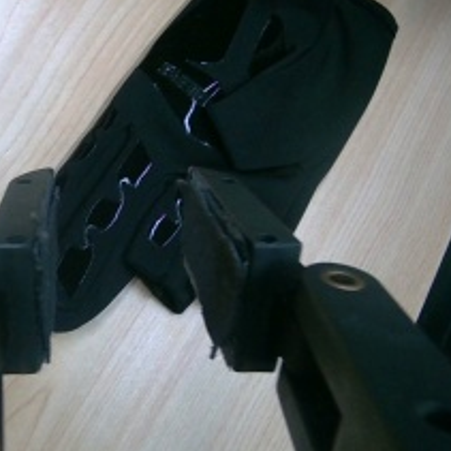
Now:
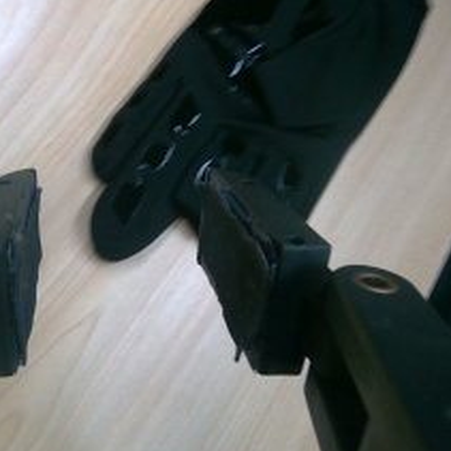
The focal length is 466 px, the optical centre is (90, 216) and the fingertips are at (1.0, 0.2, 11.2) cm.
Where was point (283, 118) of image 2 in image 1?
[243, 161]
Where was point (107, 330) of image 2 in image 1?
[61, 405]
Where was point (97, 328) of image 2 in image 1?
[49, 403]
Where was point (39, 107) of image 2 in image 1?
out of view
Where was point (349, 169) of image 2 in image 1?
[319, 208]
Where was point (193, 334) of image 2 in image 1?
[155, 403]
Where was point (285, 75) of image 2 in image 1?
[244, 113]
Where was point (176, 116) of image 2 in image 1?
[125, 168]
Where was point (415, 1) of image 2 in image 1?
[380, 23]
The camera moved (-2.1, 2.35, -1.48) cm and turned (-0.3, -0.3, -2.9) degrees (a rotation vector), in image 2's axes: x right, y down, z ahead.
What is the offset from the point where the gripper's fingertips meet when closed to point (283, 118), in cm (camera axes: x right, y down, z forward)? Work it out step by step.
Match in image 1: (243, 161)
Lens distortion: small
With the camera's turn undone = (243, 161) rotated by (0.3, 0.3, 2.9) degrees = (248, 166)
Shift in y = 166 − 118 = 48 px
Pixels from centre = 166 − 216 = -50 px
Depth = (focal length × move down − pixels from centre × move ahead) / shift = (466 × 2.35 − (-50) × (-1.48)) / 48 = (1095.1 − 74) / 48 = 1021.1 / 48 = 21.3 cm
Right of the camera = (x − centre x) × depth / focal length = (283 − 90) × 21.3 / 466 = 8.8 cm
Down from the camera = (y − centre y) × depth / focal length = (118 − 216) × 21.3 / 466 = -4.5 cm
From the fingertips = (right, down, depth) − fingertips = (8.8, -4.5, 21.3) − (1.0, 0.2, 11.2) = (7.8, -4.7, 10.1) cm
If I closed now, would that point be between the fingertips? no
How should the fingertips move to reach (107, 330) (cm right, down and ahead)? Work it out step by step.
Match in image 1: (61, 405)
Lens distortion: small
With the camera's turn undone = (61, 405) rotated by (0.3, 0.3, 2.9) degrees = (54, 400)
Shift in y = 400 − 330 = 70 px
Pixels from centre = 400 − 216 = 184 px
Depth = (focal length × move down − pixels from centre × move ahead) / shift = (466 × 2.35 − 184 × (-1.48)) / 70 = (1095.1 − (-272.32)) / 70 = 1367.42 / 70 = 19.5 cm
Right of the camera = (x − centre x) × depth / focal length = (107 − 90) × 19.5 / 466 = 0.7 cm
Down from the camera = (y − centre y) × depth / focal length = (330 − 216) × 19.5 / 466 = 4.8 cm
From the fingertips = (right, down, depth) − fingertips = (0.7, 4.8, 19.5) − (1.0, 0.2, 11.2) = (-0.3, 4.6, 8.3) cm
If I closed now, would that point be between the fingertips? no
